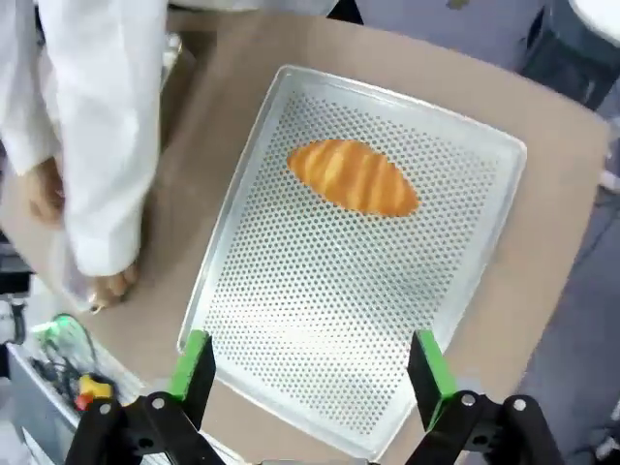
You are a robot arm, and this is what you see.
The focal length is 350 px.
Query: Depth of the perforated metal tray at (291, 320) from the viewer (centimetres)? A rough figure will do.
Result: 41 cm.
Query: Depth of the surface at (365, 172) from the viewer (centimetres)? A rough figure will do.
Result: 33 cm.
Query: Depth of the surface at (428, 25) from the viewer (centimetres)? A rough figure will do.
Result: 117 cm.
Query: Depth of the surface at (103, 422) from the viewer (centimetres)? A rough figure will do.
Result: 7 cm.
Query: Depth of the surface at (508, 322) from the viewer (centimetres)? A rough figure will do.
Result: 33 cm.
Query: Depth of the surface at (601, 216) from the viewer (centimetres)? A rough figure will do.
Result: 97 cm.
